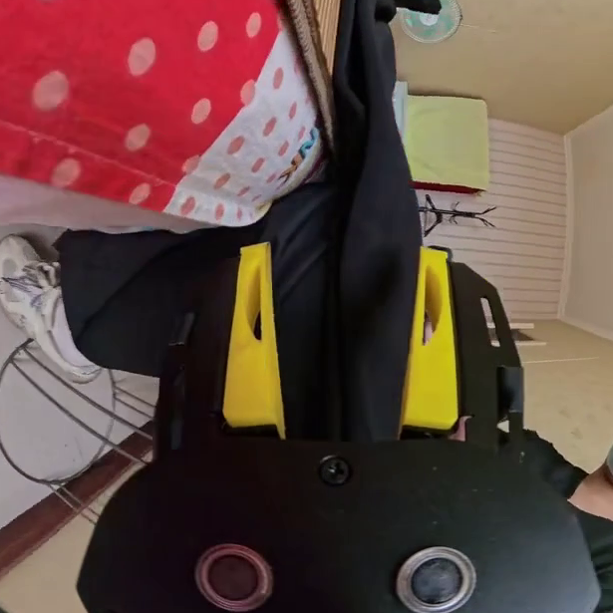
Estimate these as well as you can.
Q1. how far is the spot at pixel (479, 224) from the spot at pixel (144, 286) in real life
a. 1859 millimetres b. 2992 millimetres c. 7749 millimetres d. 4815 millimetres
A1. b. 2992 millimetres

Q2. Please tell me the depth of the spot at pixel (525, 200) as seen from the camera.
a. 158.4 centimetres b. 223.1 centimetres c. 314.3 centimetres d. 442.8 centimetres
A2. b. 223.1 centimetres

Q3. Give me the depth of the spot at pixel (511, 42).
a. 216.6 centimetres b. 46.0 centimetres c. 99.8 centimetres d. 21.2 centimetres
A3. c. 99.8 centimetres

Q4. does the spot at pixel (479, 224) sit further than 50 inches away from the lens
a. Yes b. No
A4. a. Yes

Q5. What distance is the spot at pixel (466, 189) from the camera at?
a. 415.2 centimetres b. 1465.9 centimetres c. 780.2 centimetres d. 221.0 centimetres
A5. d. 221.0 centimetres

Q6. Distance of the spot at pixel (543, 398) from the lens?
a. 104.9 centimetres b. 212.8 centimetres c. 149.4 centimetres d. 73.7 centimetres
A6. a. 104.9 centimetres

